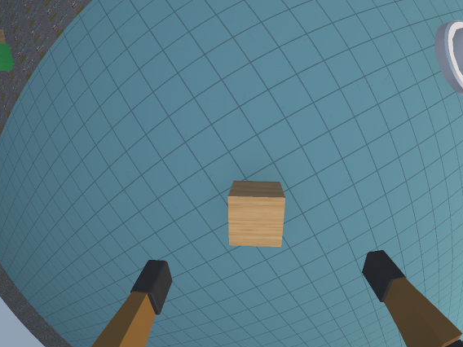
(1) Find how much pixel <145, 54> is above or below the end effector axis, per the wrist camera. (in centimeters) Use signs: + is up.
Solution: +14
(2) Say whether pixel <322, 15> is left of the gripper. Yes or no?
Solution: no
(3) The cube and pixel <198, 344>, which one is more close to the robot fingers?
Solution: cube
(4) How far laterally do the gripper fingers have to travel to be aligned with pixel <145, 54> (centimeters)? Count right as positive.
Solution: -11
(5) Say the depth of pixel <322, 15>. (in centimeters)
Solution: 15
